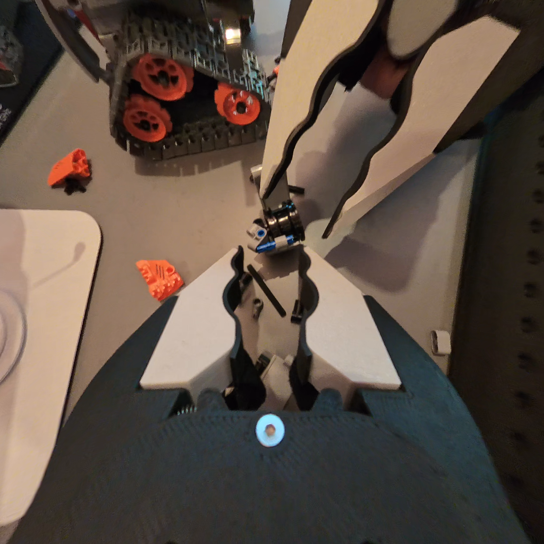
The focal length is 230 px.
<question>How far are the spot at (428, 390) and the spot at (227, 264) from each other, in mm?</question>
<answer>89</answer>
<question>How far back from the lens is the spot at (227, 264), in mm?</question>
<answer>113</answer>
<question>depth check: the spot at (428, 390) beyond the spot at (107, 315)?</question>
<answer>No</answer>
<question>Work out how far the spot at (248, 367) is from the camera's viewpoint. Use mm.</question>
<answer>163</answer>
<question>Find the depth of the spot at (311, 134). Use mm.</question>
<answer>200</answer>
